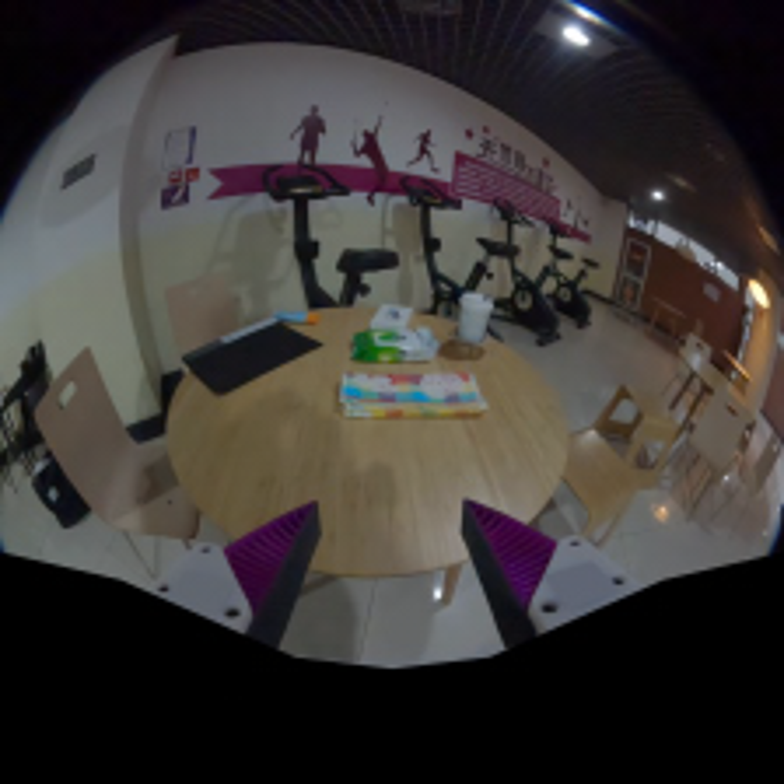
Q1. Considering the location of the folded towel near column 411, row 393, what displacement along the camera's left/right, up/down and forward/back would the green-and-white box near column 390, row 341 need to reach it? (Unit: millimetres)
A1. right: 43, down: 127, back: 139

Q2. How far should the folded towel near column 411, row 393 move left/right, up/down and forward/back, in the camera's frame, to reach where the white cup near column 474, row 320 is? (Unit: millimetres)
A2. right: 175, up: 189, forward: 157

